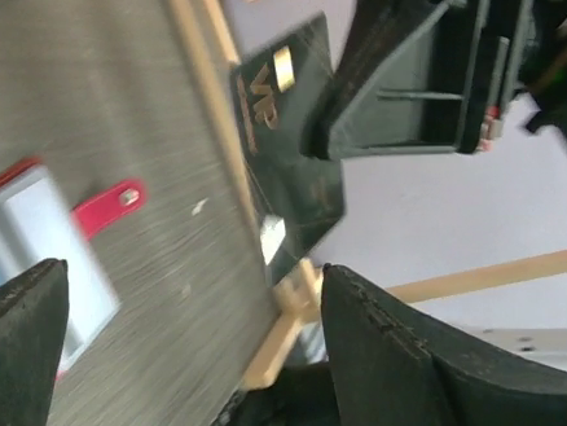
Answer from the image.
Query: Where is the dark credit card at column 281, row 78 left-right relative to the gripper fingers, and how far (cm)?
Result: That's 2.8 centimeters right.
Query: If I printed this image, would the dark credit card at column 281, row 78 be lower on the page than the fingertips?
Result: No.
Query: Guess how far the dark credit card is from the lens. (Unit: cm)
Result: The dark credit card sits about 17.9 centimeters away.
